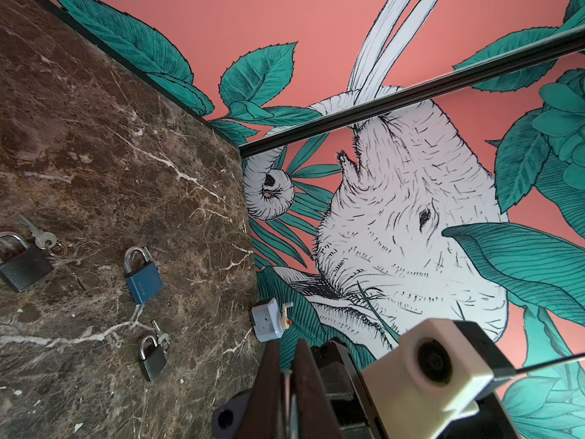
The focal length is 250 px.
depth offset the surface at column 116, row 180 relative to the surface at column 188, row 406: -5.2 cm.
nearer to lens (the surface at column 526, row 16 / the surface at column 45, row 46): The surface at column 45, row 46.
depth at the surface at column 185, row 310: 42.3 cm.
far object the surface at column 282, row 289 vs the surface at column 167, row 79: The surface at column 282, row 289.
